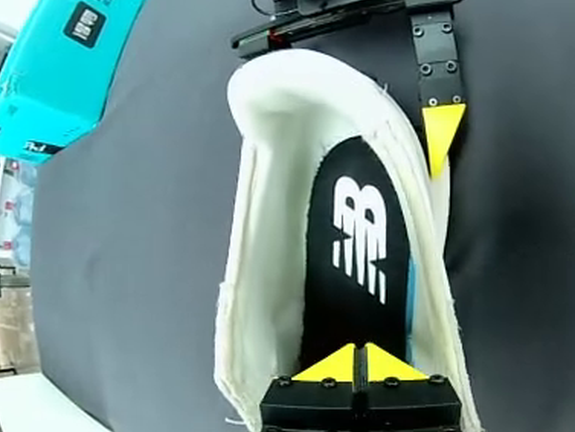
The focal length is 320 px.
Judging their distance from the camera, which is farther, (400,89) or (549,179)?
(400,89)

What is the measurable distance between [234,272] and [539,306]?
0.523ft

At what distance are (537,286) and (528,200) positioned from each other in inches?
1.95

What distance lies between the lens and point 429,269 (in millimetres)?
95

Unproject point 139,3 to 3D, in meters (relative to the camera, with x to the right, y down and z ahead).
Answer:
(-0.252, -0.320, 0.384)

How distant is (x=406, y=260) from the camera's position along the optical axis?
0.452 ft

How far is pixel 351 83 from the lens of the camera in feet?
0.314

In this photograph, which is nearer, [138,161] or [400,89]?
[400,89]

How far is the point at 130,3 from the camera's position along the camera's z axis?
1.212ft

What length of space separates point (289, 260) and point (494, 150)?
0.131 meters

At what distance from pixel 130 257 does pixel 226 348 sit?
0.226m

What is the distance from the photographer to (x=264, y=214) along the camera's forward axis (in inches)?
5.32

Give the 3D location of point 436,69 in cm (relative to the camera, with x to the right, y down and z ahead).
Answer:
(6.5, -6.9, 12.6)

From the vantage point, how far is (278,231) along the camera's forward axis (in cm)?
14.7

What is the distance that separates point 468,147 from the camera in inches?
6.38

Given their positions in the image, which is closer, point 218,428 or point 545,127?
point 545,127

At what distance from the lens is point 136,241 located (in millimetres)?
288

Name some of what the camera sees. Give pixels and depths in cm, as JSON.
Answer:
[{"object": "shoe", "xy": [266, 232], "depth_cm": 13.7}, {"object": "black insole", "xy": [362, 246], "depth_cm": 15.1}]
